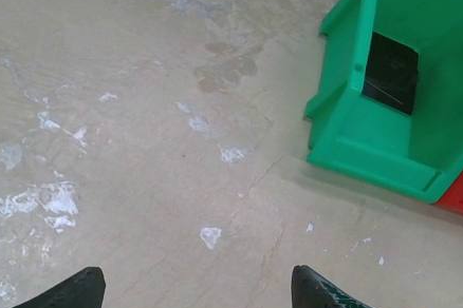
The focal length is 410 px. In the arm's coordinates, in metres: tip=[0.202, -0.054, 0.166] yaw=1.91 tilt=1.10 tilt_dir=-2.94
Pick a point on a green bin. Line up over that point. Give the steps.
Green bin: pixel (405, 3)
Going straight down, the gripper lands at: (148, 295)
Offset right in the image ≈ 0.212 m
Offset up in the image ≈ 0.254 m
Image right, in the arm's axes = (cos(yaw), sin(yaw)) = (cos(1.91), sin(1.91)) = (-0.333, 0.943)
Image up, in the arm's axes = (-sin(yaw), cos(yaw)) = (-0.943, -0.333)
Move = offset right * image right + offset up * image up = 0.212 * (-0.333, 0.943) + 0.254 * (-0.943, -0.333) = (-0.310, 0.115) m
New position = tip + move = (0.202, -0.054) + (-0.310, 0.115) = (-0.108, 0.061) m
Length of the move = sqrt((-0.310)^2 + 0.115^2) = 0.331 m
Lined up already (within 0.02 m)? 0.331 >= 0.02, so no
